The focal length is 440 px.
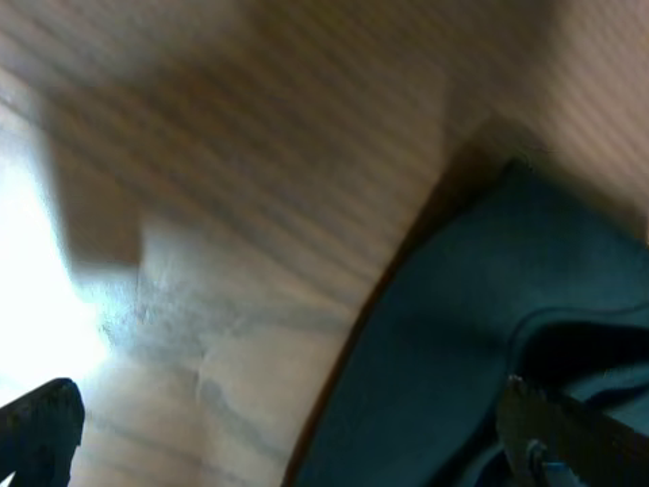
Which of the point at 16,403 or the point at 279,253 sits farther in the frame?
the point at 279,253

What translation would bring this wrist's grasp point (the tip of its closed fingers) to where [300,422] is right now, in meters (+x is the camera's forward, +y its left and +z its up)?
(0.070, 0.001, -0.034)

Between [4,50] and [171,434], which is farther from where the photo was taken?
[171,434]

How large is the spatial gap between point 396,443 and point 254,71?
154 mm

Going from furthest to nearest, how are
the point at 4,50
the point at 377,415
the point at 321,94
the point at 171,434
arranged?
the point at 377,415 → the point at 171,434 → the point at 321,94 → the point at 4,50

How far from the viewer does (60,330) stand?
125 millimetres

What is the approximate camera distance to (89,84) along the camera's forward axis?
0.107 meters

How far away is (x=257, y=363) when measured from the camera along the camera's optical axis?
0.149 m

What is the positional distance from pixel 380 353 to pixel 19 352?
0.120m

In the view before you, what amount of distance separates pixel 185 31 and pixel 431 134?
78mm

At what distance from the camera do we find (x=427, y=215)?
5.89 inches

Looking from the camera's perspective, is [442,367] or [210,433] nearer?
[210,433]

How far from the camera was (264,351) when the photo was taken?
148 millimetres

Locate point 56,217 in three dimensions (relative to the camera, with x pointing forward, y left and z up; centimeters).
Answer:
(11.4, 7.3, 0.7)

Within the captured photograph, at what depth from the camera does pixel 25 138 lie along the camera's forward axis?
0.105m

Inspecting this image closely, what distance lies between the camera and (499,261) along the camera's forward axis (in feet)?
0.539

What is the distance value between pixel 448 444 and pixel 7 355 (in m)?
0.172

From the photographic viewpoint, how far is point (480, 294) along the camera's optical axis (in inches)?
6.61

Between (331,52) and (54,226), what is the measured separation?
9.0cm

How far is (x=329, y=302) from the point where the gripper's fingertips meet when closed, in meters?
0.057

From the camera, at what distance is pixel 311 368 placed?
0.516 feet

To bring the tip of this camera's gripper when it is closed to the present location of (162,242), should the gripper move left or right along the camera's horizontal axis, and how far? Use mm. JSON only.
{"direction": "left", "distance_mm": 39}

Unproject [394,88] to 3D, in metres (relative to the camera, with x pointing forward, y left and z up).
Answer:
(0.132, -0.020, 0.046)

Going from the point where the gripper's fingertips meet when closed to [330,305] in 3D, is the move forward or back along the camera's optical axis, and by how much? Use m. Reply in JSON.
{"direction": "forward", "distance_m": 0.055}

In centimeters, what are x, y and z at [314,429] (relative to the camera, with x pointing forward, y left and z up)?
(16.9, 0.4, -7.2)

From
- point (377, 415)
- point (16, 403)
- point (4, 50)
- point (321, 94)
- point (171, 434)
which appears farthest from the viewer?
point (377, 415)

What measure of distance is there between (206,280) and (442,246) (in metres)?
0.081
